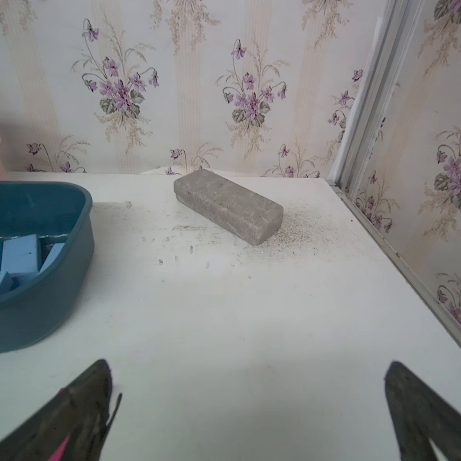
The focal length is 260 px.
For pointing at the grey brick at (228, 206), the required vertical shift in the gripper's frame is down.
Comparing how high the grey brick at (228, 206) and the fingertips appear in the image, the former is higher.
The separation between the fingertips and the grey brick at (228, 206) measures 27 cm.
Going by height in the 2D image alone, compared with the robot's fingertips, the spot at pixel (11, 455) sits lower.
